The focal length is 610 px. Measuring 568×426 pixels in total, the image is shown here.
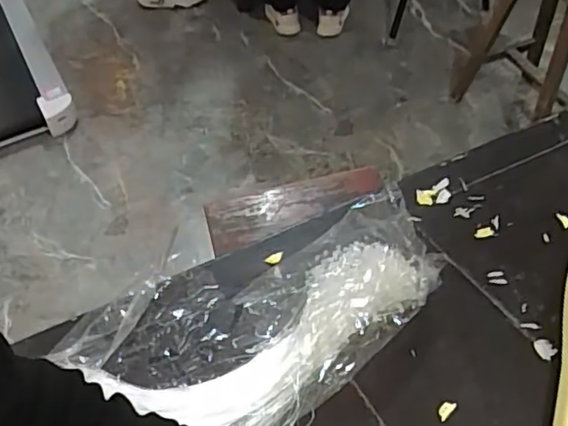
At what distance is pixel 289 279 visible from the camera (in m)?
0.517

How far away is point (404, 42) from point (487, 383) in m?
2.418

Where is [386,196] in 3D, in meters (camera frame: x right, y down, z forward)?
(0.092, -0.013, 0.554)

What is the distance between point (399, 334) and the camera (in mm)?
517

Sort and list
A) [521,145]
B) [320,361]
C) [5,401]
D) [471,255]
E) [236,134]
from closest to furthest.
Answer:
[5,401] → [320,361] → [471,255] → [521,145] → [236,134]

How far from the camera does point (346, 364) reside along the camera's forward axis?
0.493 meters

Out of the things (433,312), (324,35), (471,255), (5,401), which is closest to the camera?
(5,401)

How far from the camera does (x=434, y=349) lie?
514 millimetres

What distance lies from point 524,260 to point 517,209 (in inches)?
2.68

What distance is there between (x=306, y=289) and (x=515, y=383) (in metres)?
0.183

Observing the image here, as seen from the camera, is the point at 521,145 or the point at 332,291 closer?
the point at 332,291

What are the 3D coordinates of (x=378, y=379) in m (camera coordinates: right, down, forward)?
(0.077, 0.138, 0.498)

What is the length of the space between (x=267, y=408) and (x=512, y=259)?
10.84 inches

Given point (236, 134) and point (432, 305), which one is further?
point (236, 134)

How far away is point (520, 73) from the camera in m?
2.411

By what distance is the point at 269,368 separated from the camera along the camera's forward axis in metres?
0.479

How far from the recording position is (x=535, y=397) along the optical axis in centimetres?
48.4

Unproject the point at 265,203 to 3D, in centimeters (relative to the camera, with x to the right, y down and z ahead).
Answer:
(-3.7, -1.5, 115.9)

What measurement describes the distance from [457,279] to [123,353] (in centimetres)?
30.3

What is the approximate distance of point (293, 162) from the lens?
2.103 meters

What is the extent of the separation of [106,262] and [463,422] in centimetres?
142.6

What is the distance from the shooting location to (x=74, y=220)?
1.962 m

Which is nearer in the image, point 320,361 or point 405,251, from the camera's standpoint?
point 320,361
